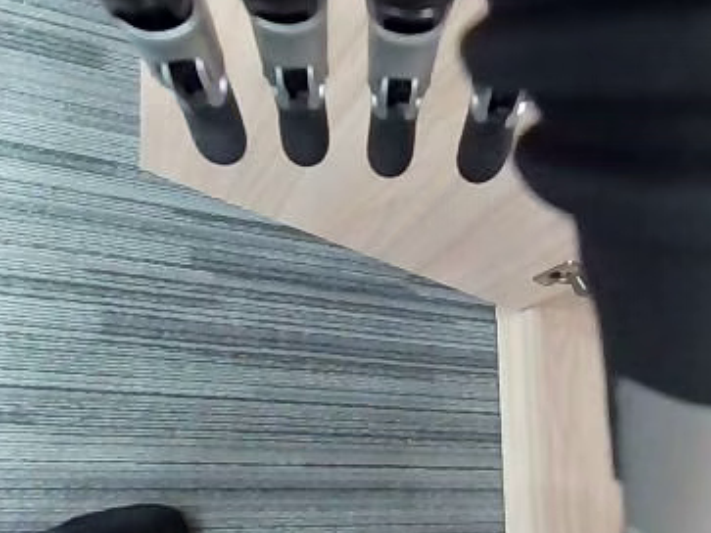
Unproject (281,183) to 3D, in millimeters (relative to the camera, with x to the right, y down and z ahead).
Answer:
(-62, -70, 507)

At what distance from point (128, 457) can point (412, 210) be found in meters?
0.333

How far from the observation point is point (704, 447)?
0.161 feet

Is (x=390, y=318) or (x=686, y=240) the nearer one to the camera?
(x=686, y=240)

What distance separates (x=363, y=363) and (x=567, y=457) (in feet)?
0.799

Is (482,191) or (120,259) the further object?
(120,259)

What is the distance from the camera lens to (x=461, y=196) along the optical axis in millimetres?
462

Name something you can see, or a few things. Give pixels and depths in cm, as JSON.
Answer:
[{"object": "carpet", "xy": [38, 273], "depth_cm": 55.4}]

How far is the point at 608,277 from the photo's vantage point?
0.049m

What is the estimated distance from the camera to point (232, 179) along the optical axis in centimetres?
51.9

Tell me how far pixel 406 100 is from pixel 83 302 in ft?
1.648

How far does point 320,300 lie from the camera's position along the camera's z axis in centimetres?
63.2

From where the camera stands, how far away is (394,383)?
0.633 meters

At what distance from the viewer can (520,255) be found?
1.741 feet

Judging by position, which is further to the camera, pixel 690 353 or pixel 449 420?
pixel 449 420

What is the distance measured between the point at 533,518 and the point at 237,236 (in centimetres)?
43.0

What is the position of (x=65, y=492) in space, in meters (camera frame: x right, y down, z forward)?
(-0.246, 0.193, 0.505)

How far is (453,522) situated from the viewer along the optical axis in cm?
60.9
